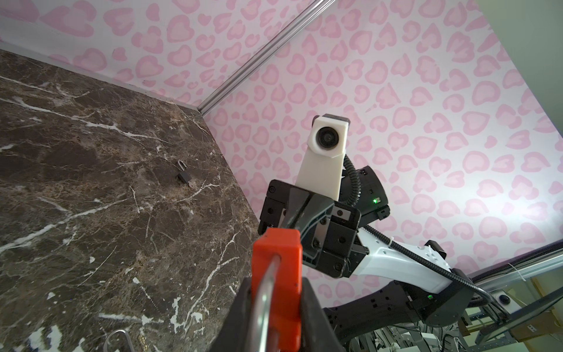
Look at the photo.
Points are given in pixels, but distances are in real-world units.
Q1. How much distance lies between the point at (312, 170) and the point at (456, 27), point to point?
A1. roughly 0.785 metres

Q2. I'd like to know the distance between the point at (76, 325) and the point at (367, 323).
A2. ~0.478 metres

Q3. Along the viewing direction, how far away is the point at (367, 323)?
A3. The point at (367, 323) sits about 0.407 metres away.

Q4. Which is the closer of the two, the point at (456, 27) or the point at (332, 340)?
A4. It looks like the point at (332, 340) is nearer.

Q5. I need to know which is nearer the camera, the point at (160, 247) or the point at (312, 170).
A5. Looks like the point at (312, 170).

